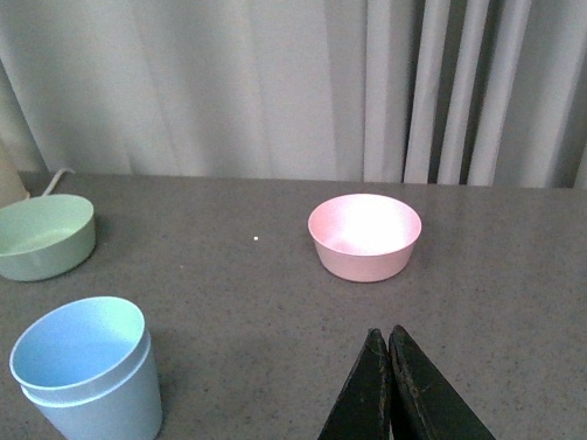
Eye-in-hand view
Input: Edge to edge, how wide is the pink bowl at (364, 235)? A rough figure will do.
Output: approx. 0.11 metres
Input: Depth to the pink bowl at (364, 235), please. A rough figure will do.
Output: approx. 0.54 metres
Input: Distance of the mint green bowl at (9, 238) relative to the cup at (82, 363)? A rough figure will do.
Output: approx. 0.29 metres
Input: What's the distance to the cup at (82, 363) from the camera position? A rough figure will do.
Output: approx. 0.32 metres
